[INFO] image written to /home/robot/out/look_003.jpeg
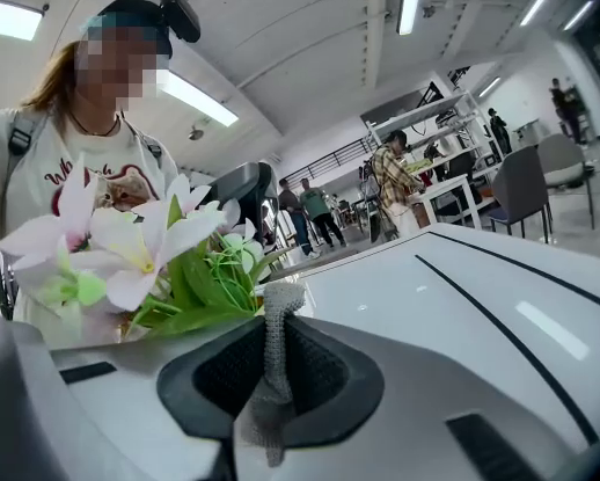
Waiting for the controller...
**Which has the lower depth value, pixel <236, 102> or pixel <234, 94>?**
pixel <234, 94>

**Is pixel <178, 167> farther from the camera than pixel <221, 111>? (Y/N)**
Y

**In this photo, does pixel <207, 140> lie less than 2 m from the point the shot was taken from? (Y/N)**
N

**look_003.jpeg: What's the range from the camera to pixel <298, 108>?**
2.73 m

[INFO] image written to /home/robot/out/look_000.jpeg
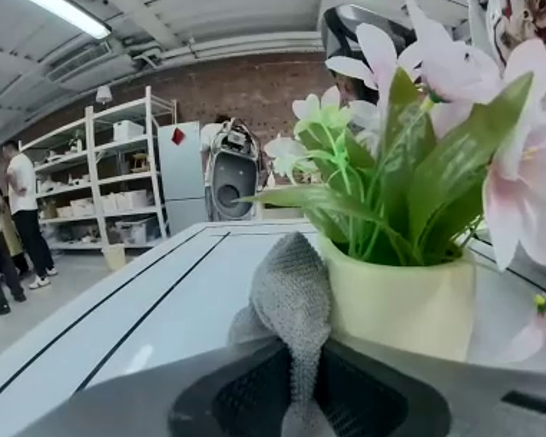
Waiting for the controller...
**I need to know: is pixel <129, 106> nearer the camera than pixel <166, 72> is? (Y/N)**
Y

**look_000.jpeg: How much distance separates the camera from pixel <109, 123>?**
2.72 m

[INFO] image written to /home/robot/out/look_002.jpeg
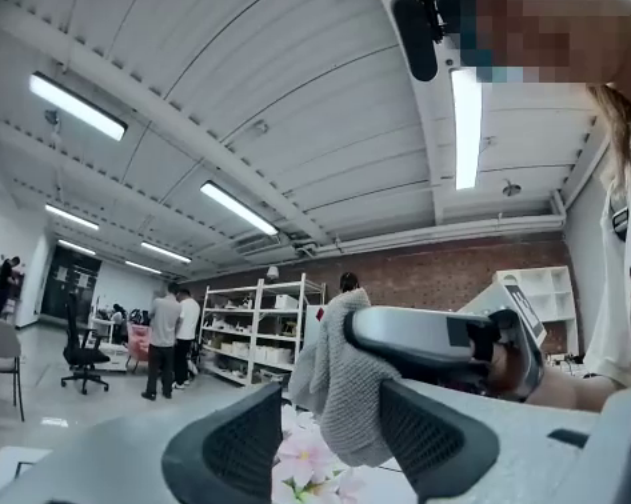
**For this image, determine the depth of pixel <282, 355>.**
2.95 m

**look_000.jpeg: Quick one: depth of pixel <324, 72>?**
2.64 m

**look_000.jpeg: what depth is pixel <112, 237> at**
2.73 m

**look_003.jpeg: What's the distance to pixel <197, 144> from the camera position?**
2.42 m

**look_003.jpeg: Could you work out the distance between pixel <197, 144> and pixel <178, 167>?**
0.72 m

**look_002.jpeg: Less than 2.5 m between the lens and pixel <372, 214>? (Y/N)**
N

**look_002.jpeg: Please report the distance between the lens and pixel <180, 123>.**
1.72 m

